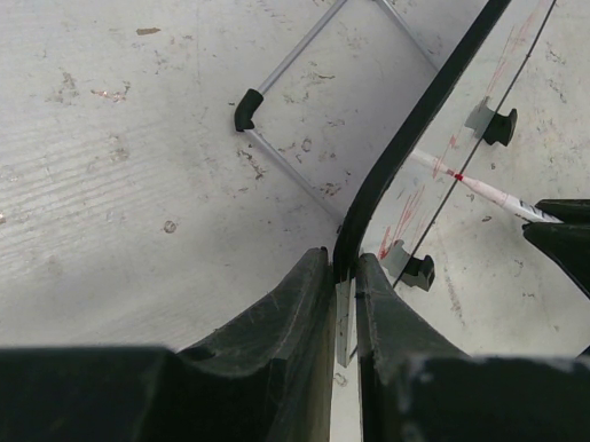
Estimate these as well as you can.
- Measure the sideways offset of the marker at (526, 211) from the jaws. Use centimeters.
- 10.6 cm right
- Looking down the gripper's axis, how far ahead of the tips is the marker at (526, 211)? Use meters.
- 0.109 m
